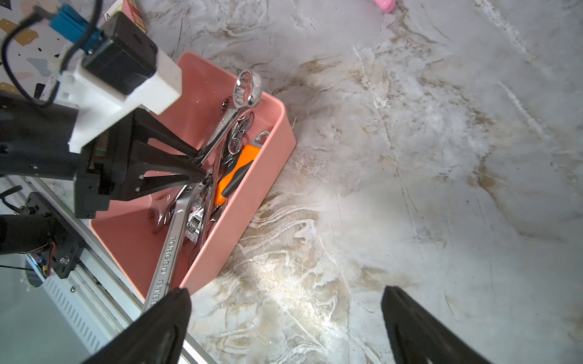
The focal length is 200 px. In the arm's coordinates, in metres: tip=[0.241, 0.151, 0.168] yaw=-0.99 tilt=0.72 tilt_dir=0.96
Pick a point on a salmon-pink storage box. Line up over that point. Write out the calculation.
Salmon-pink storage box: pixel (120, 225)
Going straight down, the gripper lands at: (329, 254)
Offset right in the picture ≈ -0.260 m
Offset up in the picture ≈ 0.028 m
Picture right, in the arm's axes = (cos(yaw), sin(yaw)) = (cos(-0.99), sin(-0.99)) = (0.549, -0.836)
Picture up, in the arm's axes = (-sin(yaw), cos(yaw)) = (0.836, 0.549)
Move = offset right × picture right + offset up × picture up = -0.260 × (0.549, -0.836) + 0.028 × (0.836, 0.549) = (-0.119, 0.233) m
Goal = tip + move = (0.241, 0.151) + (-0.119, 0.233) = (0.122, 0.384) m
Distance to move = √((-0.119)² + 0.233²) = 0.262 m
Lined up to begin with (within 0.02 m)? 0.262 ≥ 0.02, so no
